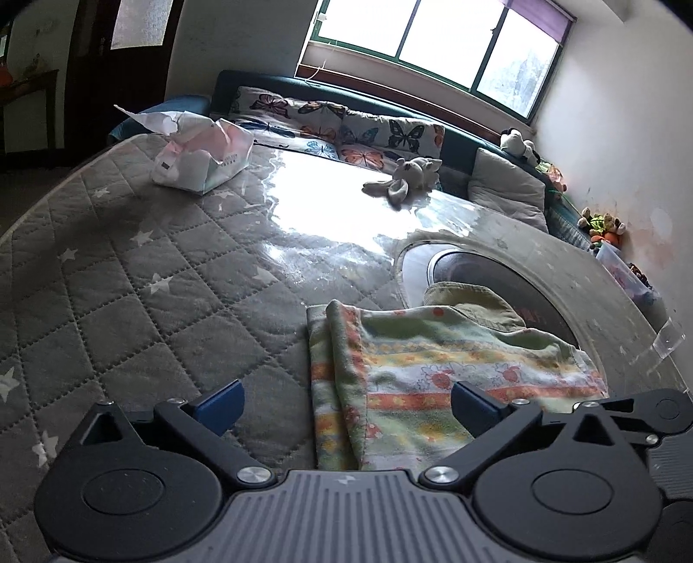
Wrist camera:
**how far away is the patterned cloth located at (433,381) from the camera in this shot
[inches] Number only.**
7.9

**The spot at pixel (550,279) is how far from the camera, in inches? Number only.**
18.0

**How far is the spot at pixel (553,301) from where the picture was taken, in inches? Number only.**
16.0

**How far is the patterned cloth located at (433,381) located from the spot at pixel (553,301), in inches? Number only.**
12.9

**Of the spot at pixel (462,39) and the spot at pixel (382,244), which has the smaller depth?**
spot at pixel (382,244)

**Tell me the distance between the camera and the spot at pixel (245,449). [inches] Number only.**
6.0

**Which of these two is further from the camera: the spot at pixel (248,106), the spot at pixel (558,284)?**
spot at pixel (248,106)

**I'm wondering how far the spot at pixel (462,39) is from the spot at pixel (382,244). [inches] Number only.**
108.2

